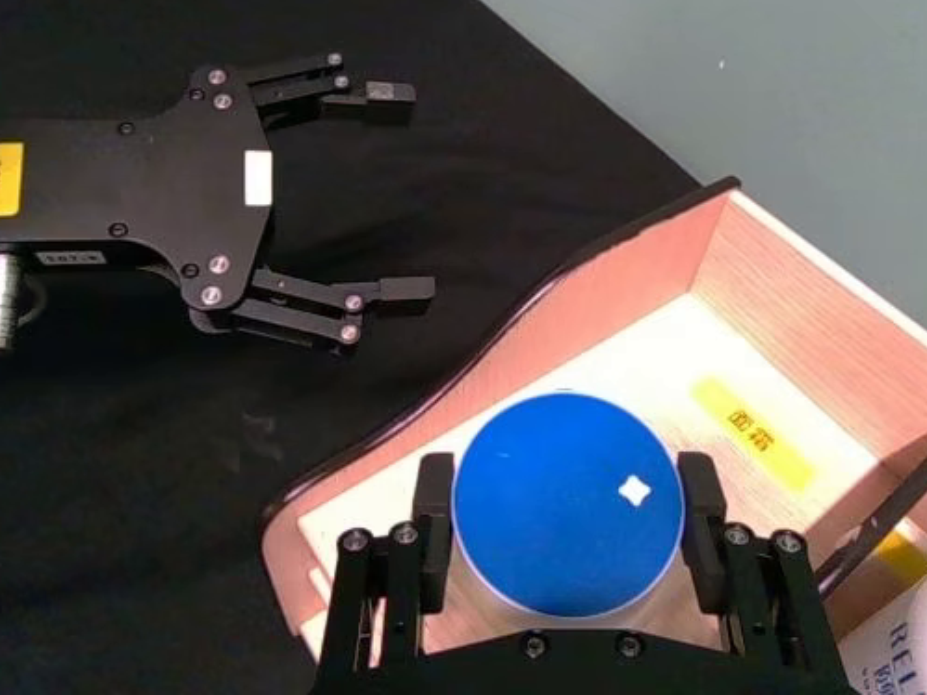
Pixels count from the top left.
> How wide does the hand have to open to take the blue lid seen at (567, 489) in m? Digits only.
0.046
